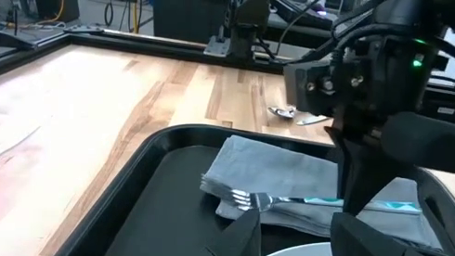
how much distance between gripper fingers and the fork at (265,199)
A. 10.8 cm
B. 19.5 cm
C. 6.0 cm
B
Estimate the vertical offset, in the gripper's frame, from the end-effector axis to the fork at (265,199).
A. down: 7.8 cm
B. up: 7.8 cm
A
